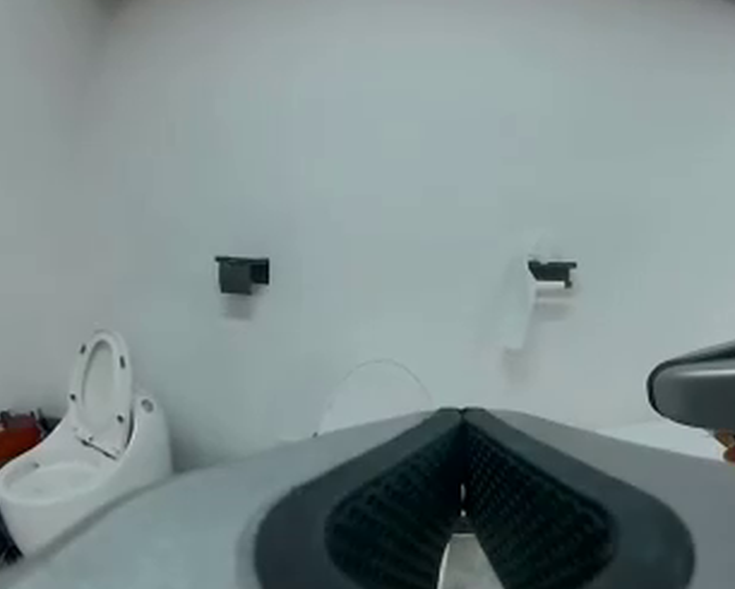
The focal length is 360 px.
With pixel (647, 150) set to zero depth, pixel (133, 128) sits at 0.46 m.
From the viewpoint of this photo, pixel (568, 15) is 1.10 m away.
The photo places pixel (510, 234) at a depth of 1.25 m.
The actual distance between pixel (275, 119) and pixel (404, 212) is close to 0.67 m.
